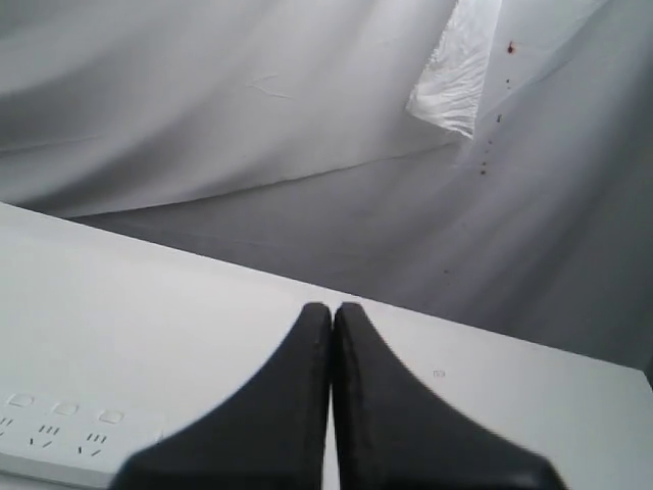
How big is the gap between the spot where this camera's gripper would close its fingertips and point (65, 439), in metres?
0.41

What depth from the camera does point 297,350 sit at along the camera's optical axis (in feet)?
0.30

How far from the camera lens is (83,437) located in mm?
431

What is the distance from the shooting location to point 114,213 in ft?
4.03

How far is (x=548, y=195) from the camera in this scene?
3.345ft

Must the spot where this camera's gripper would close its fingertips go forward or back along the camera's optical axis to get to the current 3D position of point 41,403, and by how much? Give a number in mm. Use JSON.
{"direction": "forward", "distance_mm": 339}

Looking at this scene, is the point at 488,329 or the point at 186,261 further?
the point at 488,329

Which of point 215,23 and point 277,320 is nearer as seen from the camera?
point 277,320

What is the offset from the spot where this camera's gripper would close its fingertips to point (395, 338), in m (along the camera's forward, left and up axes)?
(0.563, -0.093, -0.119)

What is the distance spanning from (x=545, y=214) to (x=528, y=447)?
1.985ft

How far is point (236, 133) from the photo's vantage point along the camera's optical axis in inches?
42.78

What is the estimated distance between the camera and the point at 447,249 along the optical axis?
110.5cm

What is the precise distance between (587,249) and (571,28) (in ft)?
1.43

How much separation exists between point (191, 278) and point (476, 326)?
69.5cm

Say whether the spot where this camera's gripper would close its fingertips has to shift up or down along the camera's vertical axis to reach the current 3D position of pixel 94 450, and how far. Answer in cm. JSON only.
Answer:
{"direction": "down", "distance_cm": 15.3}

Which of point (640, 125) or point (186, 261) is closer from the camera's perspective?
point (186, 261)

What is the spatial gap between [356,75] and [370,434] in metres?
0.98

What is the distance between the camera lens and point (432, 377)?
620mm

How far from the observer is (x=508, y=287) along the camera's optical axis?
1.11 metres

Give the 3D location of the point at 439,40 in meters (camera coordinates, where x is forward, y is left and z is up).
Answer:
(0.924, -0.208, 0.338)

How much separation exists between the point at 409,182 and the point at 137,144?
601mm

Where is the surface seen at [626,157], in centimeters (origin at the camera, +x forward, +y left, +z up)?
(96.3, -57.2, 12.9)

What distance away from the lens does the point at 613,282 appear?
1051 millimetres

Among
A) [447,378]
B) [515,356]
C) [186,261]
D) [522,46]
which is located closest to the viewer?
[447,378]

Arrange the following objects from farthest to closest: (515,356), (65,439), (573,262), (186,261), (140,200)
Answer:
(140,200), (573,262), (186,261), (515,356), (65,439)

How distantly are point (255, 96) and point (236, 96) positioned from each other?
42 millimetres

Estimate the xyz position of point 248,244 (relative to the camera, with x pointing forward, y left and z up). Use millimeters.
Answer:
(1193, 183, -45)
